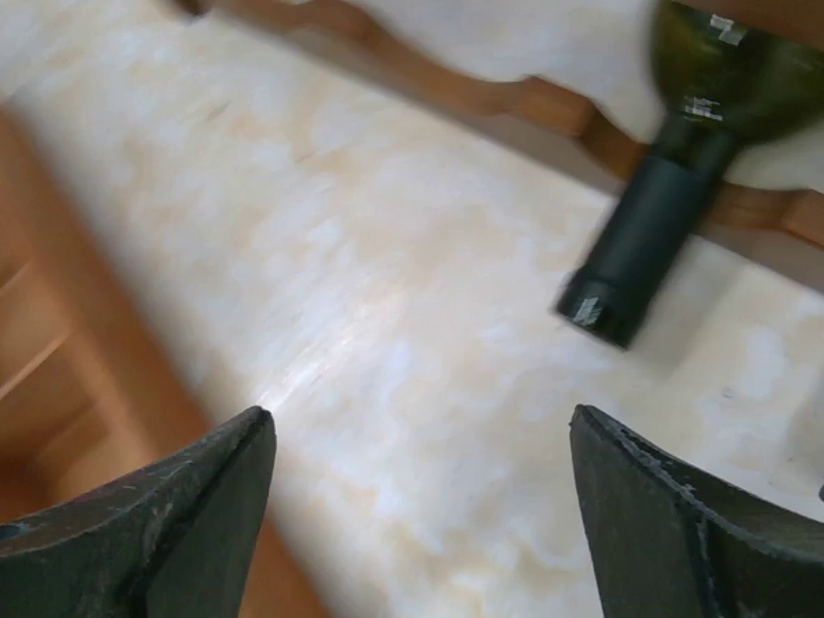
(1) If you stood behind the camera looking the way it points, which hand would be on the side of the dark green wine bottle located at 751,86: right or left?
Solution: right
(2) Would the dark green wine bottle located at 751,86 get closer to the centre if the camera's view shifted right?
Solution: yes
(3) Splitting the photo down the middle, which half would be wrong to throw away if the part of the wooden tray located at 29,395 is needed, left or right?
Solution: left
